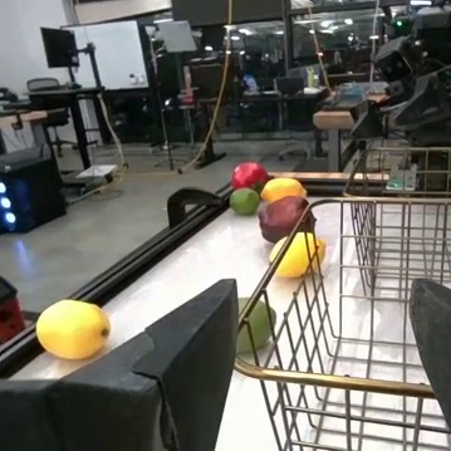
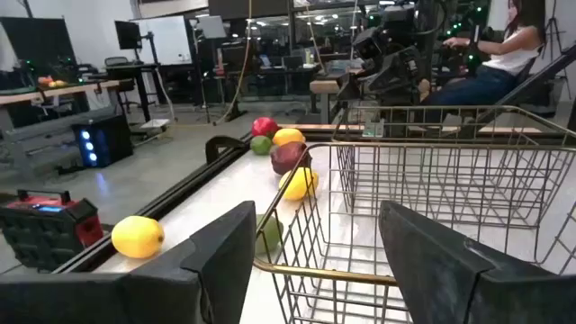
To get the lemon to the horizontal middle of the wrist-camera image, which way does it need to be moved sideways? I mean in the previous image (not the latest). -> right
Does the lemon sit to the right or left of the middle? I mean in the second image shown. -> left
